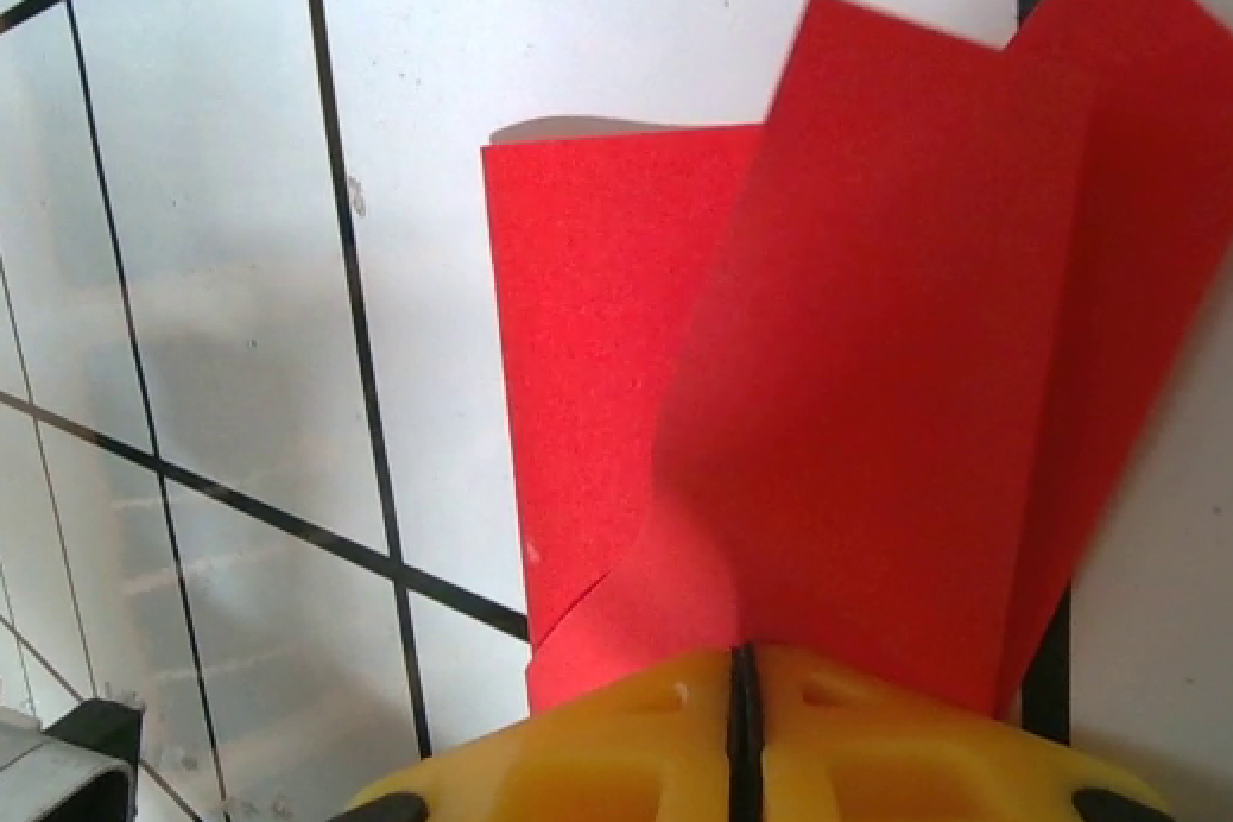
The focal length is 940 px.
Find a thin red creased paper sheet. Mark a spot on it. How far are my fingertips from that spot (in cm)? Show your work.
Where the fingertips would meet: pixel (747, 696), depth ≈ 9.3 cm
Thin red creased paper sheet: pixel (839, 352), depth ≈ 7.3 cm
Ahead = object depth − fingertip depth = 7.3 − 9.3 = -2.0 cm
Right of the fingertips ≈ 0.7 cm
Down from the fingertips ≈ -3.4 cm
Total distance = √(ahead² + right² + down²) = √((-2.0)² + 0.7² + (-3.4)²) = 4.0 cm
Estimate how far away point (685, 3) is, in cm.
8.3
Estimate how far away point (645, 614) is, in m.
0.096
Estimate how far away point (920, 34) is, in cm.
6.4
